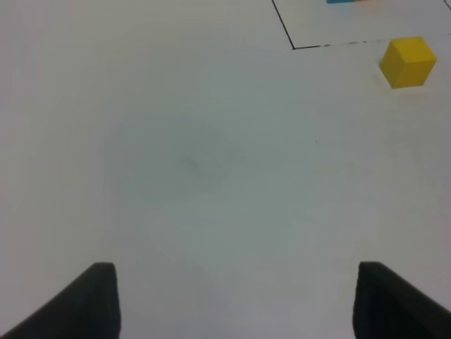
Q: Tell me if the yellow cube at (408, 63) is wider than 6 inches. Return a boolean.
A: False
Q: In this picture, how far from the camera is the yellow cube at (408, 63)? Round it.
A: Approximately 18 inches.
